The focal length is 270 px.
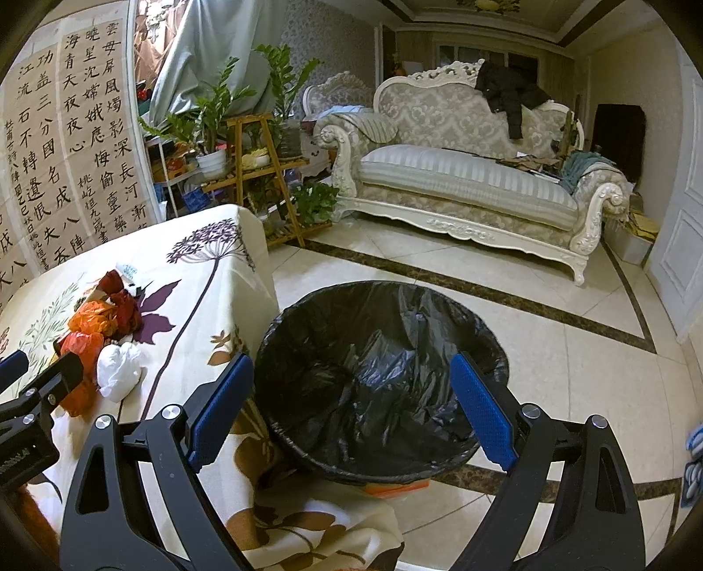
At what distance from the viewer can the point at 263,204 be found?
54.01 inches

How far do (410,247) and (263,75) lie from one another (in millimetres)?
1390

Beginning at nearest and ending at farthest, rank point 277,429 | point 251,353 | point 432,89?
point 277,429 → point 251,353 → point 432,89

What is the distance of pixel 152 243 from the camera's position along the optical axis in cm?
35.7

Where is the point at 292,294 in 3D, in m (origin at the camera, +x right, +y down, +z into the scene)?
(-0.267, 0.039, 1.210)

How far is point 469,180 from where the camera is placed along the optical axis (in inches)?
47.61

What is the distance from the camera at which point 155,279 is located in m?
0.278

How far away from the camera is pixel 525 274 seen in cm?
126.4

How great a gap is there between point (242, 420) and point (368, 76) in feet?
15.788

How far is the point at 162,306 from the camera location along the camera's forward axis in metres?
0.238

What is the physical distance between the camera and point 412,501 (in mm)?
524

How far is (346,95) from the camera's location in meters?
2.882

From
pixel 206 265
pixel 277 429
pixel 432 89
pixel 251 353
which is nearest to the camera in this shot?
pixel 277 429

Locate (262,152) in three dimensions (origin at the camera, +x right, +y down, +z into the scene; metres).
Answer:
(-0.427, -0.638, 1.144)

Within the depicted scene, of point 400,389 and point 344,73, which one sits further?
point 344,73

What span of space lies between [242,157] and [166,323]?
115.3 cm

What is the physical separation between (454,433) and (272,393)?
0.661ft

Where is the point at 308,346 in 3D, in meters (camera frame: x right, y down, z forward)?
(-0.059, 0.084, 0.364)

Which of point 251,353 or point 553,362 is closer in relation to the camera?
point 251,353

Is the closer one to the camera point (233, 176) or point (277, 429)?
point (277, 429)

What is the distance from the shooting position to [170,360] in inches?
7.28

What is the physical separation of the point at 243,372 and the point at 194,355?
0.126 m

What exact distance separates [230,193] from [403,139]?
1.292m
